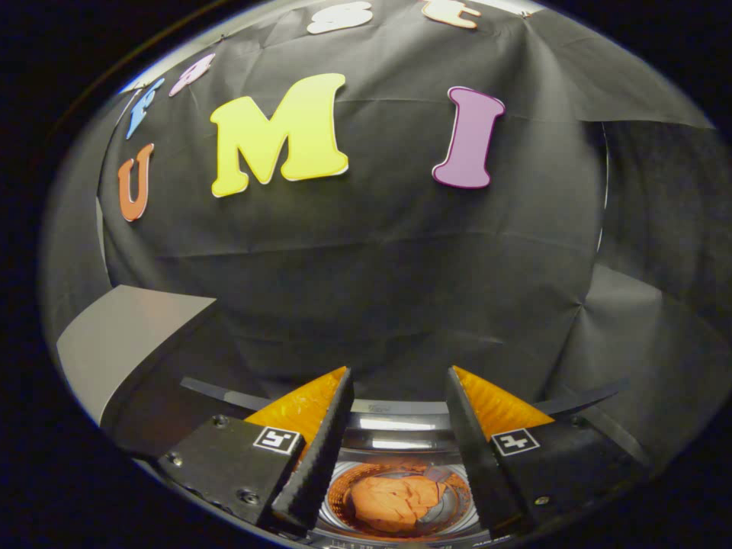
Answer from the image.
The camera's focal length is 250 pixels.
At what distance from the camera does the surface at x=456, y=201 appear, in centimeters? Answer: Around 43.2 cm.
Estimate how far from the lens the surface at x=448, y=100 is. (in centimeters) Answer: Around 33.3 cm.
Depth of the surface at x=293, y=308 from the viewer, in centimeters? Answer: About 54.9 cm from the camera.
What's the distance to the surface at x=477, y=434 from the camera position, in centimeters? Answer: It's roughly 6.6 cm from the lens.
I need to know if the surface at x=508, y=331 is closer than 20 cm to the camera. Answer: No.
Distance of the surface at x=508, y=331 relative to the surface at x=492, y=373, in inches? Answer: Close to 5.5 in.
